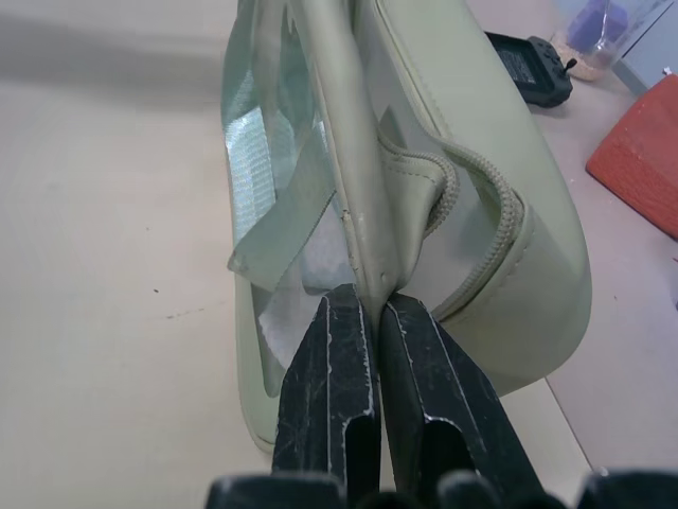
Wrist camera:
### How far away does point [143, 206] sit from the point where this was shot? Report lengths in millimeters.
264

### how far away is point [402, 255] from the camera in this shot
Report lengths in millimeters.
91

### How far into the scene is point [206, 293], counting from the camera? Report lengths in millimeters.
243

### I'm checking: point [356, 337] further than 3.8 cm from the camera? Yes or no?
Yes

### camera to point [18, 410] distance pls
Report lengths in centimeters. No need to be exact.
19

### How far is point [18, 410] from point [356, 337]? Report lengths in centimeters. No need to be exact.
19

